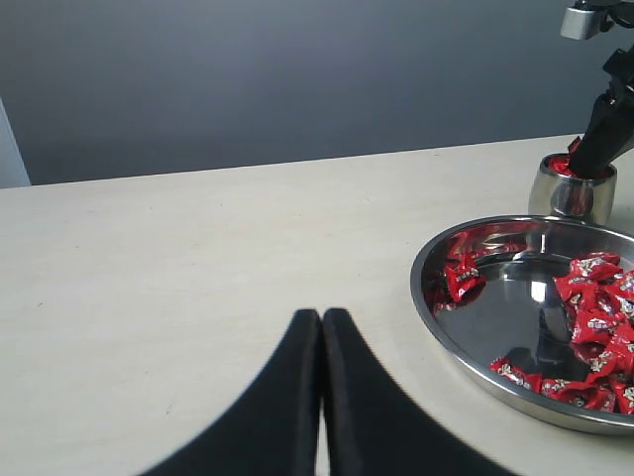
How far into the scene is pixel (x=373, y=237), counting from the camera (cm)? 53.8
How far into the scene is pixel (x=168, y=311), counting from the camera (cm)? 43.4
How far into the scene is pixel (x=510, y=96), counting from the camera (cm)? 100.0
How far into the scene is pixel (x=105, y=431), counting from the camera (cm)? 32.8
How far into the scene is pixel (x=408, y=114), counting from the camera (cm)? 97.4
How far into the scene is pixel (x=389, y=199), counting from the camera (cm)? 61.7
